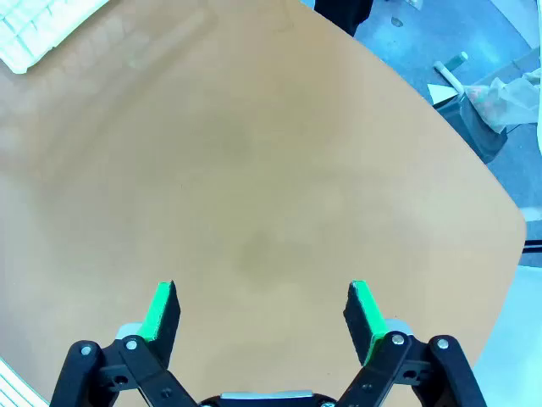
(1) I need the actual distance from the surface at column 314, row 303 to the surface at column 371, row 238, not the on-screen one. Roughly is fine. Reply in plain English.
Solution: ~4 inches
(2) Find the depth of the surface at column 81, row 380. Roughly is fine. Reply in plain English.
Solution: I'd say 3 inches.
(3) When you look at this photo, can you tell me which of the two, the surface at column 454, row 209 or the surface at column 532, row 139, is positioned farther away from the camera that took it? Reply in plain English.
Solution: the surface at column 532, row 139
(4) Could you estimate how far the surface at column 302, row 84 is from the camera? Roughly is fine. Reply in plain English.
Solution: Somewhere near 13 inches.
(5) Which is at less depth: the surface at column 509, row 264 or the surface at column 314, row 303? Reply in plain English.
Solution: Going with the surface at column 314, row 303.
